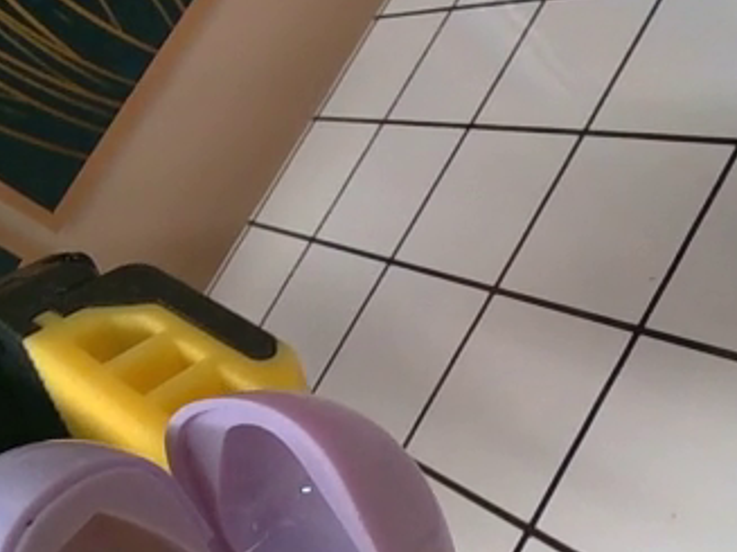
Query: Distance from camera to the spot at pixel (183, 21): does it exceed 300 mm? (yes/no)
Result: yes
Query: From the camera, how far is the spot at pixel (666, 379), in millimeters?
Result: The distance between the lens and the spot at pixel (666, 379) is 363 mm.
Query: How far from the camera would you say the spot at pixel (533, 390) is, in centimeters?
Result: The distance between the lens and the spot at pixel (533, 390) is 41.2 cm.
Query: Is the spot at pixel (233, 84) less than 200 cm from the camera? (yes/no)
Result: yes
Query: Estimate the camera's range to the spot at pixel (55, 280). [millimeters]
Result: The camera sees the spot at pixel (55, 280) at a depth of 157 mm.
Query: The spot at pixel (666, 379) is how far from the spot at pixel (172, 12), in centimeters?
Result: The distance separating the spot at pixel (172, 12) and the spot at pixel (666, 379) is roughly 53.9 cm.
